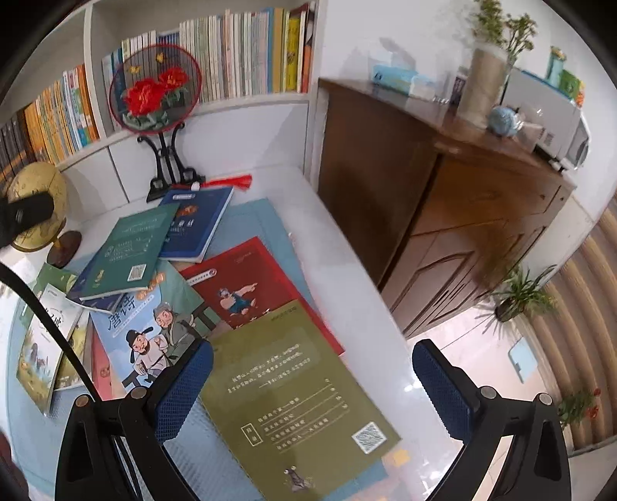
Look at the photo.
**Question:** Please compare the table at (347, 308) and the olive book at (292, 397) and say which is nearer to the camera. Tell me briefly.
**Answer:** The olive book is the nearer one.

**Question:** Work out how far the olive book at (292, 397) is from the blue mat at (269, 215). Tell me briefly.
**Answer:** Roughly 0.314 metres.

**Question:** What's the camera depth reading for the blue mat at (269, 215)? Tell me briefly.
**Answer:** Close to 0.428 metres.

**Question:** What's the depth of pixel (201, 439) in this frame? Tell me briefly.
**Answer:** About 0.206 metres from the camera.

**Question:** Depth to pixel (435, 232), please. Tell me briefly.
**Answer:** It's roughly 0.362 metres from the lens.

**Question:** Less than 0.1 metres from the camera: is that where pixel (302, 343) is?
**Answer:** Nope.

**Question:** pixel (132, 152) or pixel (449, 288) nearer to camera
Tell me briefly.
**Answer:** Pixel (132, 152) is nearer the lens.

